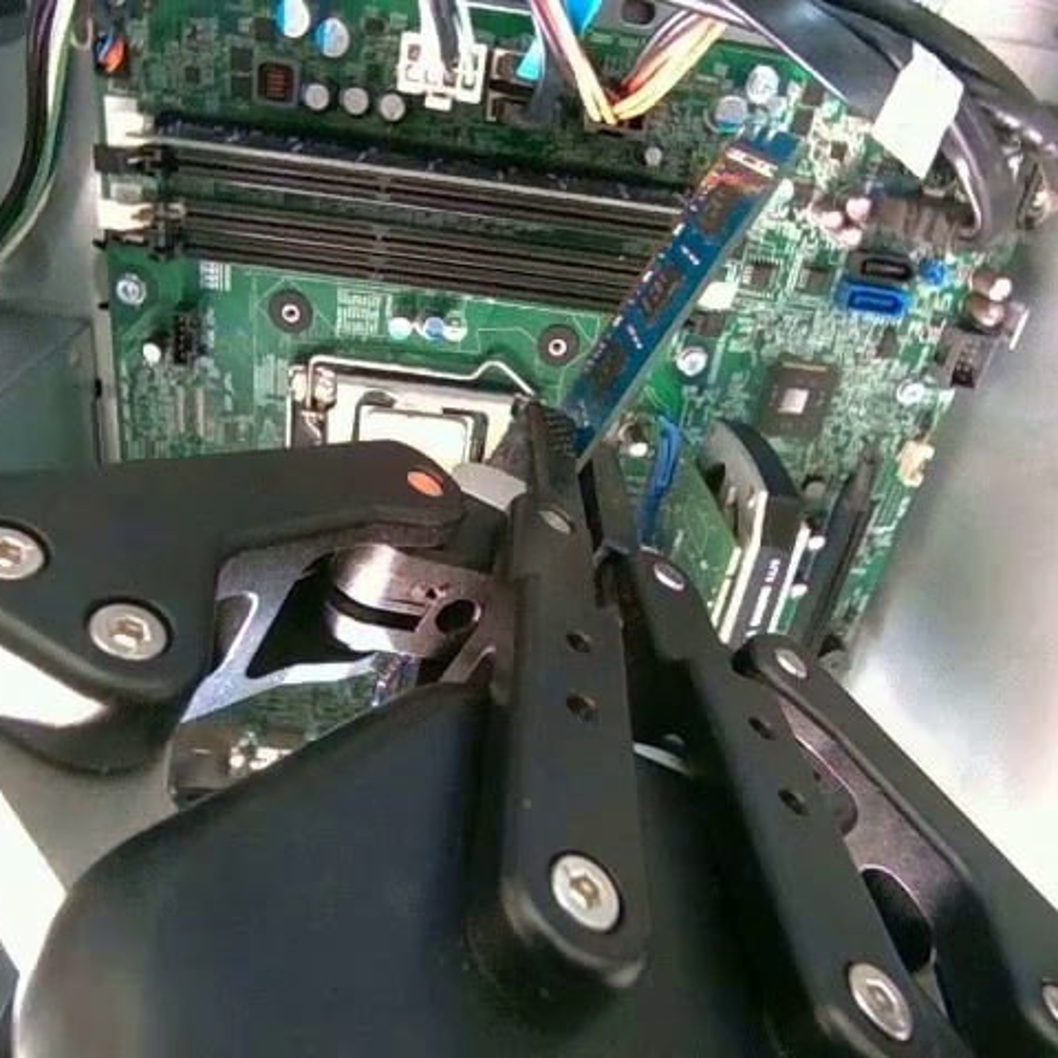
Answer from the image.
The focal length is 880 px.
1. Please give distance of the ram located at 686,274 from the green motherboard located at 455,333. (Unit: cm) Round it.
Roughly 10 centimetres.
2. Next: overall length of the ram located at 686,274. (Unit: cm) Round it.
Roughly 6 centimetres.
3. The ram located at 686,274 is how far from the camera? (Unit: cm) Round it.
Roughly 15 centimetres.
